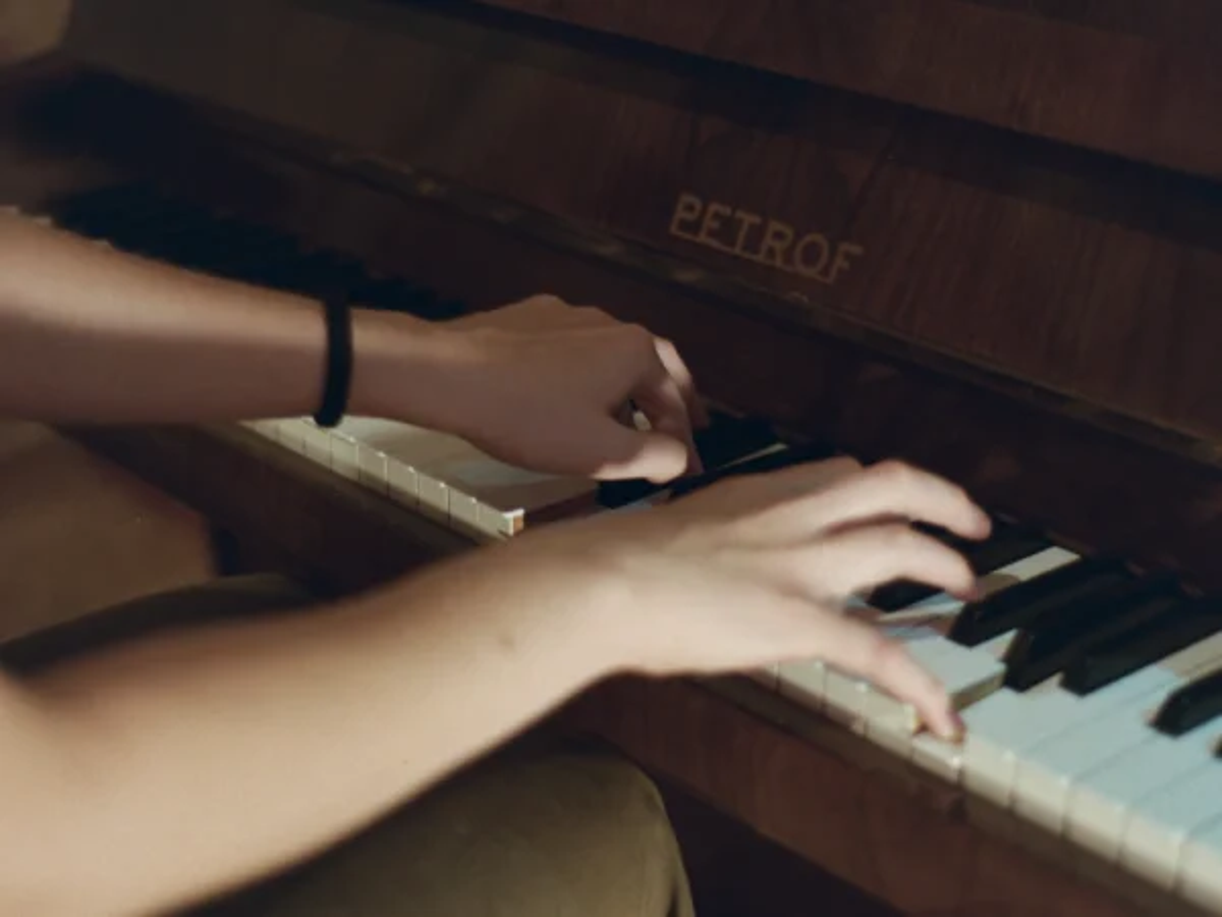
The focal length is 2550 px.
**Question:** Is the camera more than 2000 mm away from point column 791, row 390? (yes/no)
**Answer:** no

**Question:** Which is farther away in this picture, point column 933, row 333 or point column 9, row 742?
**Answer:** point column 933, row 333

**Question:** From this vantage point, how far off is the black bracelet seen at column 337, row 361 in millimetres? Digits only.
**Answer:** 1168

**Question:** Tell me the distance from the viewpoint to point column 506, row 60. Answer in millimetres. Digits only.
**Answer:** 1319

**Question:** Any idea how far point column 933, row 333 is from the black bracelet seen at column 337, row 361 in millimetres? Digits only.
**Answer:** 272

